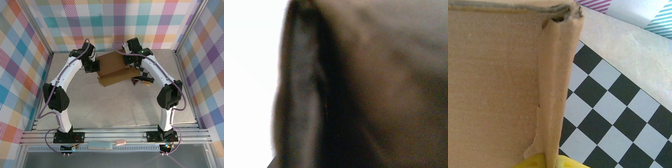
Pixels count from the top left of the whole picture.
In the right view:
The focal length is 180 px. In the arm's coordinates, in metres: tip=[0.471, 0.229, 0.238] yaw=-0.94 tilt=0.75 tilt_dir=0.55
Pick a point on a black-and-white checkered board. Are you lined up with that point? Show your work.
Black-and-white checkered board: pixel (622, 124)
Going straight down, the gripper lands at: (540, 156)
Offset right in the picture ~ 0.127 m
Offset up in the picture ~ 0.045 m
Picture right, in the arm's axes = (cos(yaw), sin(yaw)) = (cos(-0.94), sin(-0.94)) = (0.590, -0.808)
Picture up, in the arm's axes = (-sin(yaw), cos(yaw)) = (0.808, 0.590)
Move = offset right * picture right + offset up * picture up = 0.127 * (0.590, -0.808) + 0.045 * (0.808, 0.590) = (0.111, -0.076) m
Goal = tip + move = (0.471, 0.229) + (0.111, -0.076) = (0.582, 0.153) m
Length of the move = sqrt(0.111**2 + (-0.076)**2) = 0.135 m
Lined up (within 0.02 m)? 0.135 >= 0.02, so no
